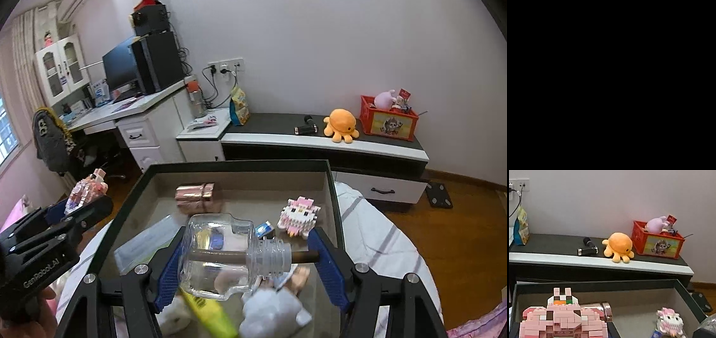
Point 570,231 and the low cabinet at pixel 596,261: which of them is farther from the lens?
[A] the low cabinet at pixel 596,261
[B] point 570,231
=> B
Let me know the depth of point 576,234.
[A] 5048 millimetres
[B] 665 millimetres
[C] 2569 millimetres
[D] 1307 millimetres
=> D
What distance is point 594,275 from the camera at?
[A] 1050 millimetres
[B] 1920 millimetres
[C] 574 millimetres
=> A
